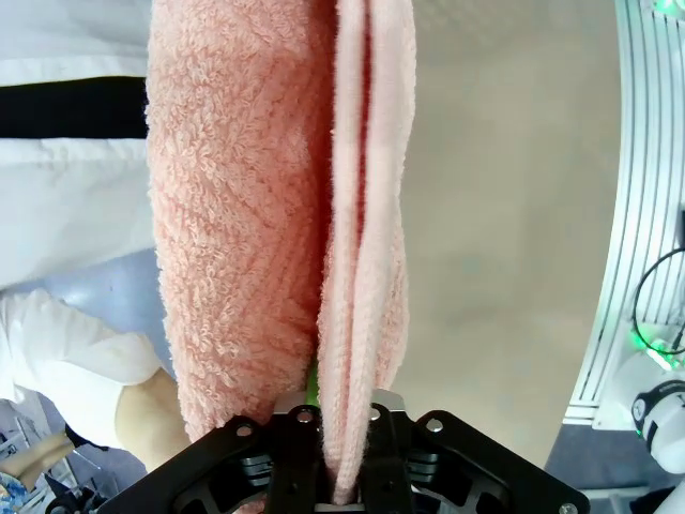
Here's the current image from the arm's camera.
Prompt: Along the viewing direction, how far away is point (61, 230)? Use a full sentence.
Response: Relative to the camera, point (61, 230) sits at a depth of 38.1 centimeters.

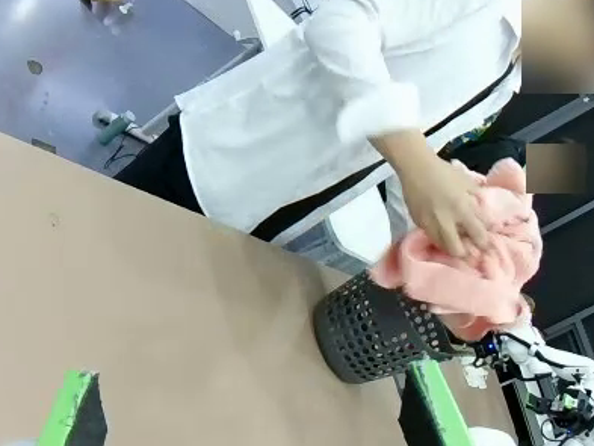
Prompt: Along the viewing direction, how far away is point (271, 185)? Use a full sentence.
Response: Relative to the camera, point (271, 185) sits at a depth of 90.7 centimeters.

